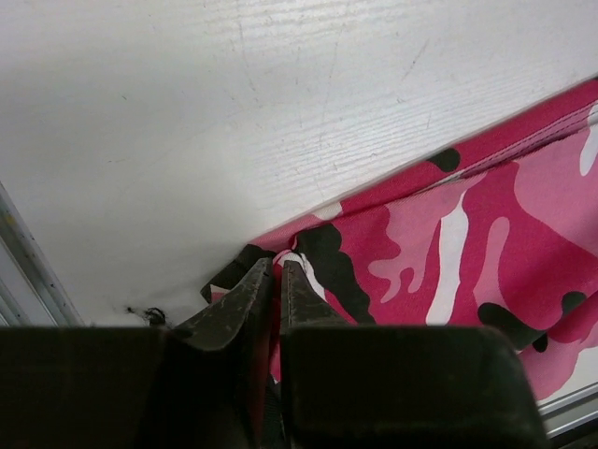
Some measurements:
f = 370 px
Query: For this photo, is the spot at pixel (61, 143) or the spot at pixel (420, 141) closer to the camera?
Result: Comparing the spot at pixel (61, 143) and the spot at pixel (420, 141), the smaller distance from the camera belongs to the spot at pixel (61, 143).
Query: From where this photo was taken, how far away is the spot at pixel (311, 153)?
Result: The range from the camera to the spot at pixel (311, 153) is 15.9cm.
Query: Depth estimate for the spot at pixel (229, 30), please.
Result: In camera coordinates, the spot at pixel (229, 30) has a depth of 13.2cm.
Query: How long would a straight line from the spot at pixel (420, 141) to the spot at pixel (311, 153) be?
Result: The straight-line distance between the spot at pixel (420, 141) and the spot at pixel (311, 153) is 5.2cm.
Query: What's the range from the camera to the spot at pixel (374, 198)?
Result: The camera sees the spot at pixel (374, 198) at a depth of 17.1cm.
Query: Camera-to-spot at pixel (472, 175) range?
Result: From where the picture was taken, the spot at pixel (472, 175) is about 18.0cm away.
Query: What distance separates the spot at pixel (363, 26) from the camera?
Result: Measured from the camera, the spot at pixel (363, 26) is 14.3cm away.
Query: Distance from the spot at pixel (472, 175) to the spot at pixel (229, 30)?
Result: The spot at pixel (229, 30) and the spot at pixel (472, 175) are 13.0cm apart.
